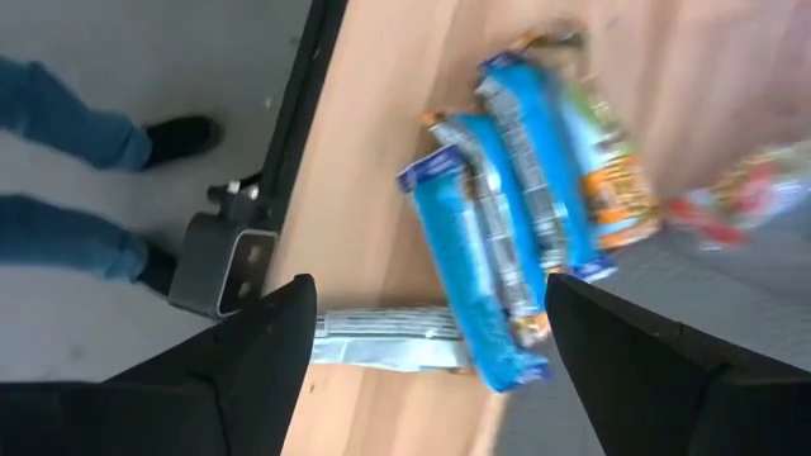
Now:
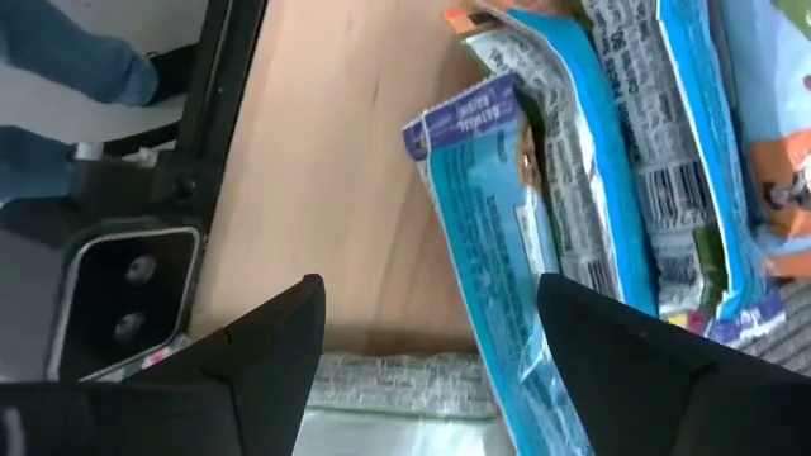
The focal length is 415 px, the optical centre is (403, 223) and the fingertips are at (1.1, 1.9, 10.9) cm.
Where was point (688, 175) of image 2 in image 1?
[547, 192]
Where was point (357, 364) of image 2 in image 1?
[376, 310]
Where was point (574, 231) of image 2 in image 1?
[491, 223]
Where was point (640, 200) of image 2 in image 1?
[525, 206]
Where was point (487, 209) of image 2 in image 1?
[447, 214]
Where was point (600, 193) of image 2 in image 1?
[504, 203]
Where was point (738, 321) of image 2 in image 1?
[583, 268]
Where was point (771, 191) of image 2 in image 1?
[590, 201]
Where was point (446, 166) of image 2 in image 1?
[424, 193]
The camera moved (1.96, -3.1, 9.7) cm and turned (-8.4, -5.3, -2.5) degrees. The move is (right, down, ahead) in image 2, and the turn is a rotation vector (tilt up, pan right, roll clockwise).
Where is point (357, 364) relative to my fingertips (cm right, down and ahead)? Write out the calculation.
In image 1: (376, 310)
Lens distortion: small
With the camera's turn undone = (376, 310) rotated by (8.4, 5.3, 2.5) degrees = (412, 247)
Shift in y = 247 - 364 = -117 px
Pixels from centre = 247 - 223 = 24 px
Depth = (focal length * move down - pixels from centre * move ahead) / shift = (415 * (-3.1) - 24 * 9.7) / (-117) = (-1286.5 - 232.8) / (-117) = -1519.3 / (-117) = 13.0 cm
Right of the camera = (x - centre x) * depth / focal length = (357 - 403) * 13.0 / 415 = -1.4 cm
Down from the camera = (y - centre y) * depth / focal length = (364 - 223) * 13.0 / 415 = 4.4 cm
Offset = (right, down, depth) - fingertips = (-1.4, 4.4, 13.0) - (1.1, 1.9, 10.9) = (-2.5, 2.5, 2.1) cm
Between the fingers? no
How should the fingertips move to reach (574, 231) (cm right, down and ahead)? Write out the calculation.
In image 1: (491, 223)
Lens distortion: small
With the camera's turn undone = (491, 223) rotated by (8.4, 5.3, 2.5) degrees = (534, 166)
Shift in y = 166 - 231 = -65 px
Pixels from centre = 166 - 223 = -57 px
Depth = (focal length * move down - pixels from centre * move ahead) / shift = (415 * (-3.1) - (-57) * 9.7) / (-65) = (-1286.5 - (-552.9)) / (-65) = -733.6 / (-65) = 11.3 cm
Right of the camera = (x - centre x) * depth / focal length = (574 - 403) * 11.3 / 415 = 4.7 cm
Down from the camera = (y - centre y) * depth / focal length = (231 - 223) * 11.3 / 415 = 0.2 cm
Offset = (right, down, depth) - fingertips = (4.7, 0.2, 11.3) - (1.1, 1.9, 10.9) = (3.6, -1.7, 0.4) cm
Between the fingers? maybe
